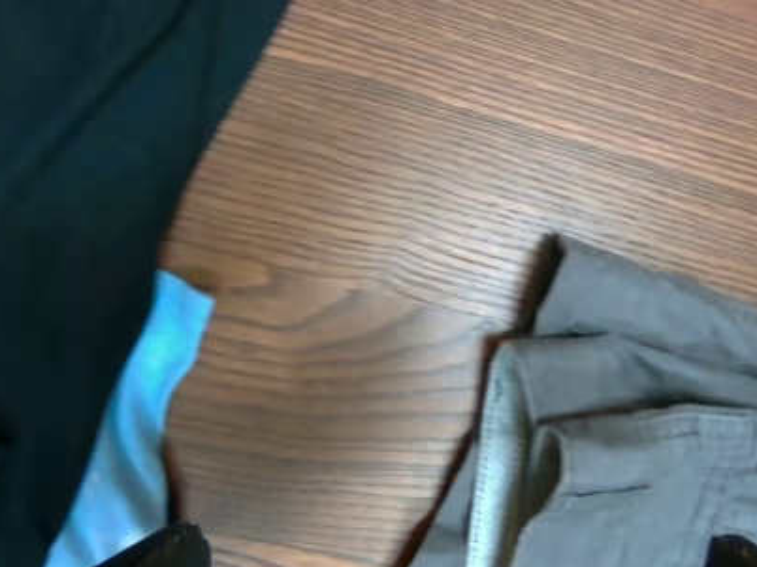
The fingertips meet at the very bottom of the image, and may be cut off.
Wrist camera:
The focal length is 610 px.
Input: Determine the left-right offset of the cloth at (693, 421) from the fingertips. Answer in centimeters. Just the number. Count left as positive.
Output: -10.5
Input: So how far away from us is the cloth at (693, 421) in this picture? Answer in centimeters. Just the number.
Output: 27.4
